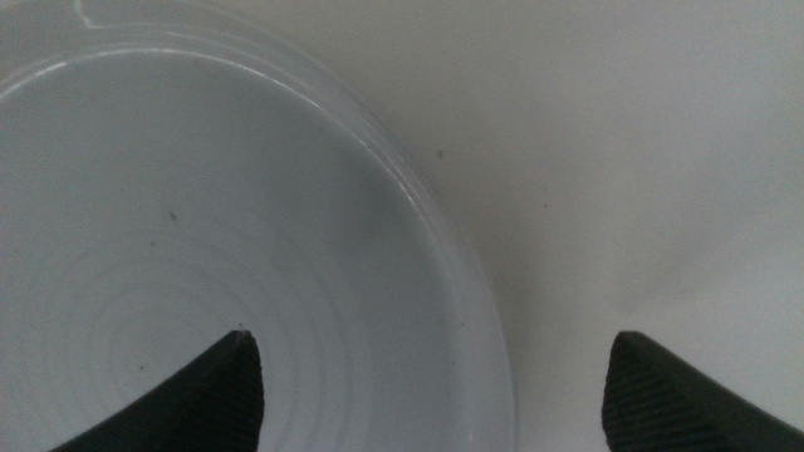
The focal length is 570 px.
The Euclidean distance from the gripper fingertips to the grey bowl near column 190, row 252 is 3 in.
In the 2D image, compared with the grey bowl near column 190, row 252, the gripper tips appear lower.
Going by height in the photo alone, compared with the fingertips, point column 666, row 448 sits lower.
